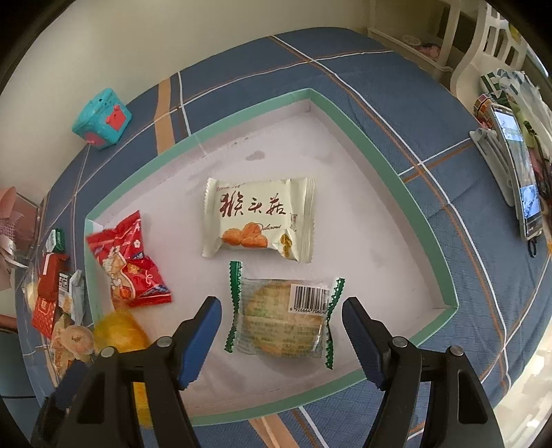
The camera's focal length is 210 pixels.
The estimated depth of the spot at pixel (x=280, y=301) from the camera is 12.8 centimetres.
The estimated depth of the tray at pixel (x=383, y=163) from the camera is 13.9 centimetres.
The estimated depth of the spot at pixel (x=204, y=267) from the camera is 16.3 centimetres.
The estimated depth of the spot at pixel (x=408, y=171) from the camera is 16.2 centimetres.
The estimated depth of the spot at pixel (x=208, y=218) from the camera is 16.1 centimetres.
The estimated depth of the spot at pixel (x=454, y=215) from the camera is 14.5 centimetres.
